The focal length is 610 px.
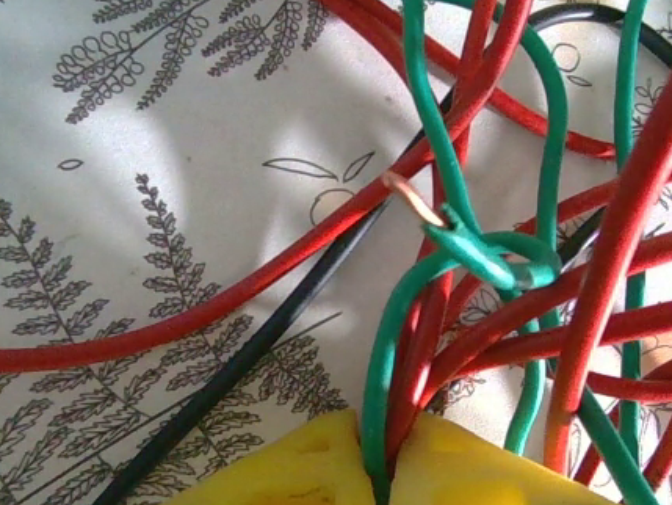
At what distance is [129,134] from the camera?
0.311 feet

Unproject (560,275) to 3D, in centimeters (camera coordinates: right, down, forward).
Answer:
(2.8, 0.3, 7.4)

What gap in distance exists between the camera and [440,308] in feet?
0.275

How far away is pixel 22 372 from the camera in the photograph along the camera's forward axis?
0.090 meters

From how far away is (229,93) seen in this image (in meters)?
0.098

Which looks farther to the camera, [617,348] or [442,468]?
[617,348]

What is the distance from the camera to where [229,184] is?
9.7cm

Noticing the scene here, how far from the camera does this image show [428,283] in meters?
0.081

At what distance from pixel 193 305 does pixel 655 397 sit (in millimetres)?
71

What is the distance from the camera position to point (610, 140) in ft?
0.357

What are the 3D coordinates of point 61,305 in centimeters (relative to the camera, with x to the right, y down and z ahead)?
(-4.0, 0.8, 9.2)

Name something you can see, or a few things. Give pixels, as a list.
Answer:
- black cable [227,380]
- red strand [417,358]
- green strand [384,366]

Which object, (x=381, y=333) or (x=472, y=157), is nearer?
(x=381, y=333)

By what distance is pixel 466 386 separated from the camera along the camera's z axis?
101 millimetres

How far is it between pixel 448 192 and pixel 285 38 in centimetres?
3.9

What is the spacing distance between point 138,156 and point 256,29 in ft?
0.092
